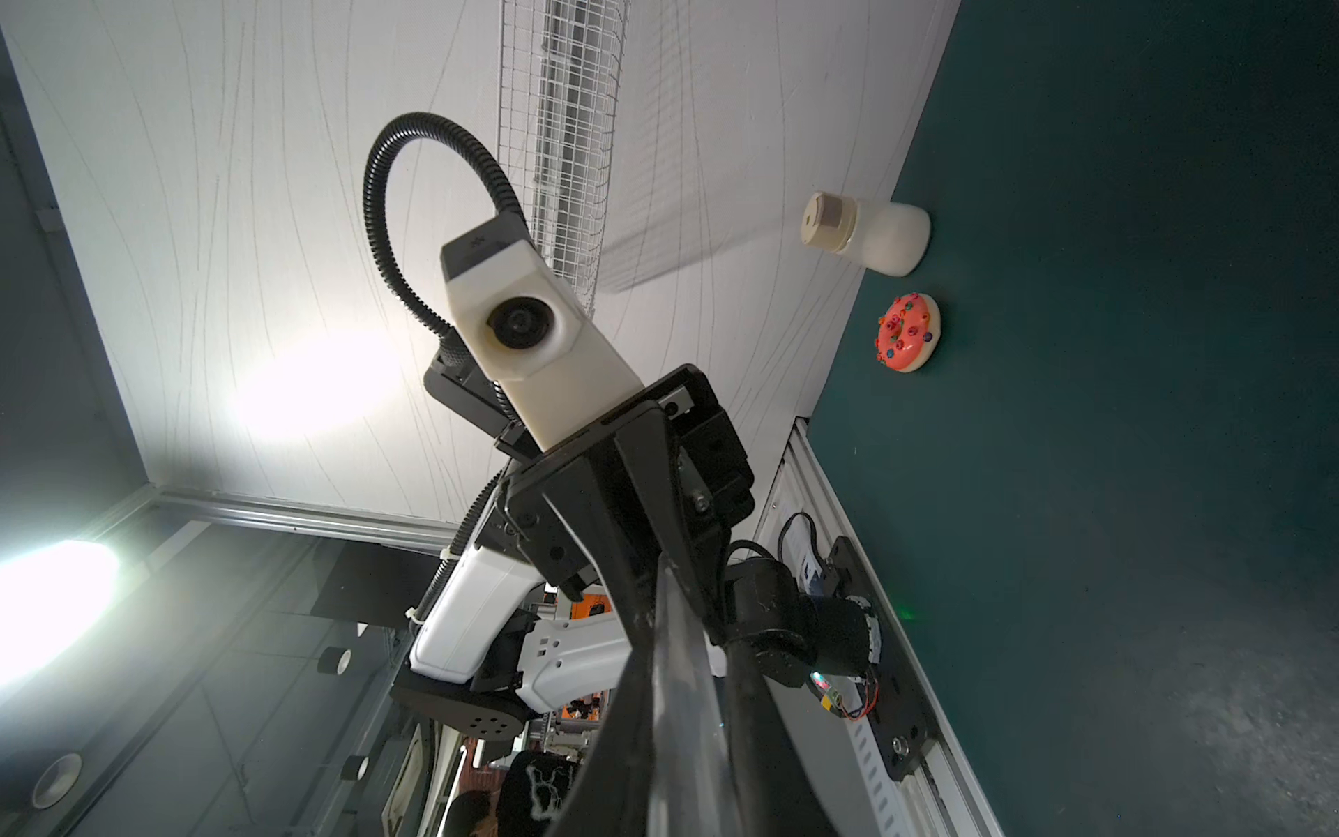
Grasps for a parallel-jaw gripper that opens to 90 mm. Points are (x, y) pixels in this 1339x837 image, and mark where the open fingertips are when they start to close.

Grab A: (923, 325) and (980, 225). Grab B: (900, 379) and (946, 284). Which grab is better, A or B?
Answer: B

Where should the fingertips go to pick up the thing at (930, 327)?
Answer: [[897, 375], [945, 285]]

